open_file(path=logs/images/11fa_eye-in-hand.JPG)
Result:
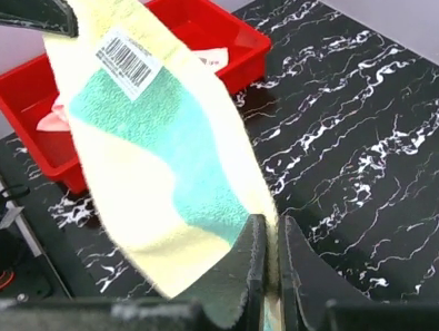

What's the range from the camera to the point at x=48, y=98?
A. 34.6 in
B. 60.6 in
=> A.
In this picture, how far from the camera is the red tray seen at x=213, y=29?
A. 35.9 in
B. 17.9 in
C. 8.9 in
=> A.
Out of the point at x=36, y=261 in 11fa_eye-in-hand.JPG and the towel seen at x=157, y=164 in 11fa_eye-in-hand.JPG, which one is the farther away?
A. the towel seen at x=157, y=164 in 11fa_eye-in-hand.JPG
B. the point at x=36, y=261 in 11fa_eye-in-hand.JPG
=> B.
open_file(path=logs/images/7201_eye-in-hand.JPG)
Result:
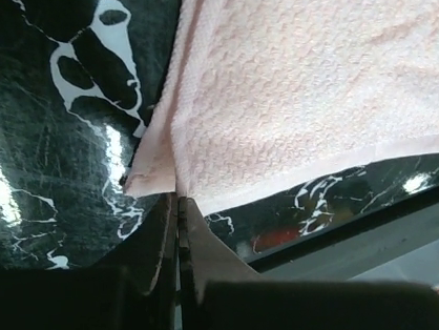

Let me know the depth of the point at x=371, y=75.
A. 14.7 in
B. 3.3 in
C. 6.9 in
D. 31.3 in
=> C.
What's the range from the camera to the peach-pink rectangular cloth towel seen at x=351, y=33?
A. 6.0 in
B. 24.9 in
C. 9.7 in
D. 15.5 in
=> A.
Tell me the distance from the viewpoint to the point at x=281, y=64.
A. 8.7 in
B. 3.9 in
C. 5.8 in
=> C.
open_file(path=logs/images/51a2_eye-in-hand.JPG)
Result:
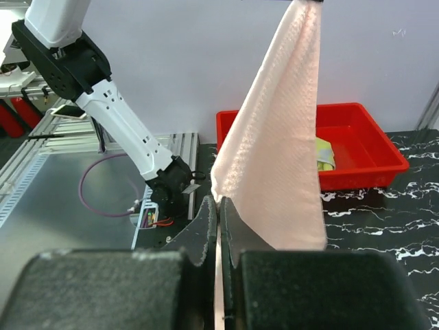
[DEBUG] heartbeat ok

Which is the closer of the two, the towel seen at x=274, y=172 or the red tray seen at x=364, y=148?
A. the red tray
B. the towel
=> B.
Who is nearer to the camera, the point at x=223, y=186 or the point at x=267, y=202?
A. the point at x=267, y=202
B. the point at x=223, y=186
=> B.
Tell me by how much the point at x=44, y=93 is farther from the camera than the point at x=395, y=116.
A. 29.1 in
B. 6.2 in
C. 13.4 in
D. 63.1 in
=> C.
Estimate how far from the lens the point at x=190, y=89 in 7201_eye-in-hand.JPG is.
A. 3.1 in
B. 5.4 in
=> B.
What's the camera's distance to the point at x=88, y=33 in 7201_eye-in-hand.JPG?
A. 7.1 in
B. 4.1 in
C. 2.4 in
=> B.
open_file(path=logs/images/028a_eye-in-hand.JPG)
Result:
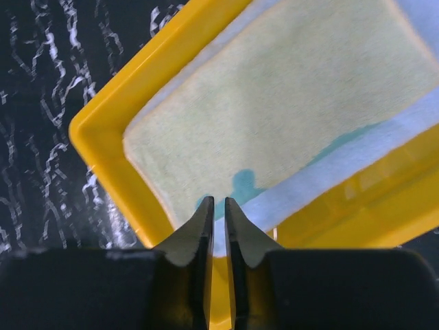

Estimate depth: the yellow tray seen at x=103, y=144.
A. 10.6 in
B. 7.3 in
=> A.
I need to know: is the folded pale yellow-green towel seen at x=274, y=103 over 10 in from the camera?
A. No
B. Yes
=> A.
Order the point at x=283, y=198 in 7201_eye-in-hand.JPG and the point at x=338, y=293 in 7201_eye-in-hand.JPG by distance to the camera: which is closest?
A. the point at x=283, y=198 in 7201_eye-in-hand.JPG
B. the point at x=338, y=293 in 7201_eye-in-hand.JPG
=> B.
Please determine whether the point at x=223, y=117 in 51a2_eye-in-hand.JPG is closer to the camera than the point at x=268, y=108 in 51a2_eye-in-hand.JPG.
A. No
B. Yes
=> A.
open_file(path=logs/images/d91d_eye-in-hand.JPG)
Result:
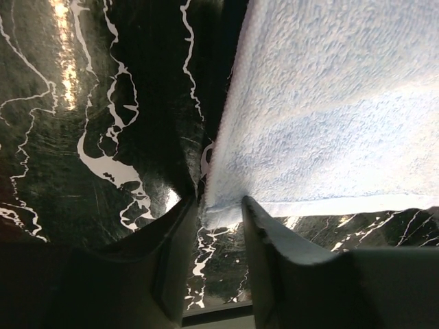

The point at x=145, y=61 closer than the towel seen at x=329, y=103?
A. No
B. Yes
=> B.
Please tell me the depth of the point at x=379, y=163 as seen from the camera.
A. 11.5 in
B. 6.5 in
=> B.
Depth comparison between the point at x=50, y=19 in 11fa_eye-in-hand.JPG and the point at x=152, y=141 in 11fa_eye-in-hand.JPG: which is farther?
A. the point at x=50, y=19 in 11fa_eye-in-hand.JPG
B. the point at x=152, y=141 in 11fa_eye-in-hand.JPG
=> A.
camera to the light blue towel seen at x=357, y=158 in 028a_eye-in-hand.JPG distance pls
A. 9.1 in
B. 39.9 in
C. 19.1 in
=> A.
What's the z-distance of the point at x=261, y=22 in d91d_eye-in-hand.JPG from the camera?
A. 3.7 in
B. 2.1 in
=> A.
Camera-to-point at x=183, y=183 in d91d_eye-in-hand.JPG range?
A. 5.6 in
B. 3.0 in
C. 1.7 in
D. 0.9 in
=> A.
